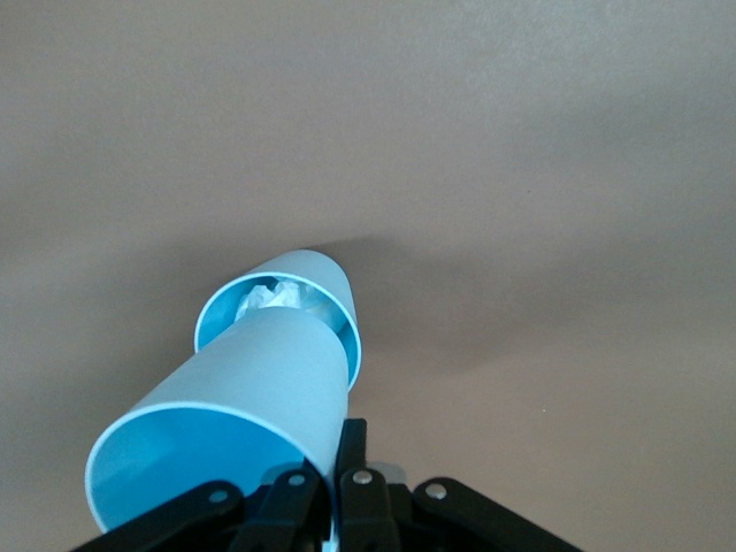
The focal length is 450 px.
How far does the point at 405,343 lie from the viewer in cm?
28.1

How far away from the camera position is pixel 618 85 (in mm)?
237

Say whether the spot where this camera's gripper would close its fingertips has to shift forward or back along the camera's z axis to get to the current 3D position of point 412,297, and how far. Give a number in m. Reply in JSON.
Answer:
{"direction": "forward", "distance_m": 0.109}

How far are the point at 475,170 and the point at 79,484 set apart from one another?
13.57 inches

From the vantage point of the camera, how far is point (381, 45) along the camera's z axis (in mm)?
233

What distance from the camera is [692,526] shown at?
31.6 centimetres

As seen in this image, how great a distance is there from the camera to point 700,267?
10.45 inches

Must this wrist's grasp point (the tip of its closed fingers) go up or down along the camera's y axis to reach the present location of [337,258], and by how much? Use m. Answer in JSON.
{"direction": "up", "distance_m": 0.071}

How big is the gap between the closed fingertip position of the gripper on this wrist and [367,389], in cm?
12.8

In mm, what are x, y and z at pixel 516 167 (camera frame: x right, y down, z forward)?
(82, -62, 250)

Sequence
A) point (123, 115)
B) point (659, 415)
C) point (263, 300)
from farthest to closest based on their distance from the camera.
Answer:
point (659, 415), point (123, 115), point (263, 300)

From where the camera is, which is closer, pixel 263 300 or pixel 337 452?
pixel 337 452

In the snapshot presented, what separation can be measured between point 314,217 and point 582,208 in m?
0.155

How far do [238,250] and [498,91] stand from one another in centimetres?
17.1

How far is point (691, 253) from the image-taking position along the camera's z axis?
0.263 meters

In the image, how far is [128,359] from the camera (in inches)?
11.16

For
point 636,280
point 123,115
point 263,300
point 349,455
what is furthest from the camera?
point 636,280

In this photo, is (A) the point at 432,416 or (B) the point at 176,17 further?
(A) the point at 432,416

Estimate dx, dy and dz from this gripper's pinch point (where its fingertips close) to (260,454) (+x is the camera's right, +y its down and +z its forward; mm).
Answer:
(-34, 12, 16)

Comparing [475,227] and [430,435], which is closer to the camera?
[475,227]

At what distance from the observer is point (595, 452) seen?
30.3 centimetres

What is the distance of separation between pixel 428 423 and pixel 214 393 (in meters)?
0.206

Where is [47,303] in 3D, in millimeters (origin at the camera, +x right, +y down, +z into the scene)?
(-201, 16, 274)

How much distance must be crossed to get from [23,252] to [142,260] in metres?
0.072

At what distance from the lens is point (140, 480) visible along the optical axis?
14.6 cm

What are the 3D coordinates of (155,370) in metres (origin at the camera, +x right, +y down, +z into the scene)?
(-0.138, 0.060, 0.285)

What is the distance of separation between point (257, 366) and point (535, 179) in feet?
0.627
